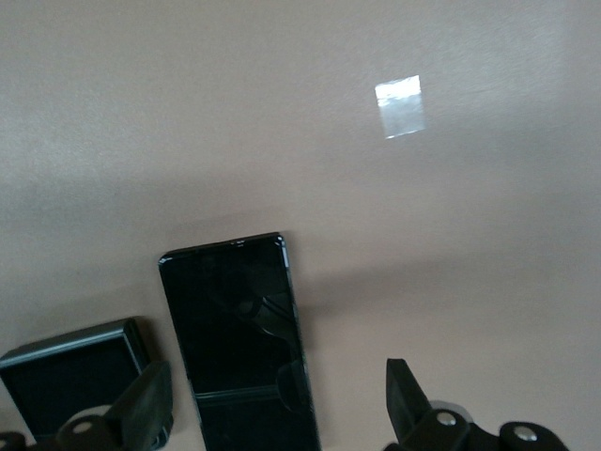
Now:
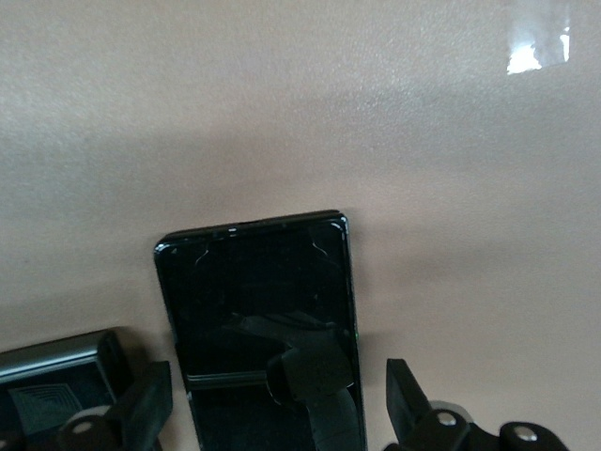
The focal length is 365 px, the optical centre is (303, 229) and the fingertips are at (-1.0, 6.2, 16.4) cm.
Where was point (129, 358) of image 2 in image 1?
[144, 340]
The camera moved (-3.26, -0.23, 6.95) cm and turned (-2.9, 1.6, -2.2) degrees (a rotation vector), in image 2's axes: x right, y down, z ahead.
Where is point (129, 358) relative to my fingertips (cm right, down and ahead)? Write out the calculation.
Match in image 1: (144, 340)
Lens distortion: small
With the camera's turn undone = (144, 340) rotated by (2.9, -1.6, 2.2) degrees = (130, 315)
Disparity in y = 315 - 358 = -43 px
Pixels from centre = 315 - 229 = 86 px
Depth = (focal length * move down - pixels from centre * move ahead) / disparity = (365 * (-0.23) - 86 * 6.95) / (-43) = (-83.95 - 597.7) / (-43) = -681.65 / (-43) = 15.9 cm
Right of the camera = (x - centre x) * depth / focal length = (129 - 303) * 15.9 / 365 = -7.6 cm
Down from the camera = (y - centre y) * depth / focal length = (358 - 229) * 15.9 / 365 = 5.6 cm
From the fingertips = (right, down, depth) - fingertips = (-7.6, 5.6, 15.9) - (-1.0, 6.2, 16.4) = (-6.6, -0.6, -0.5) cm
Between the fingers? no
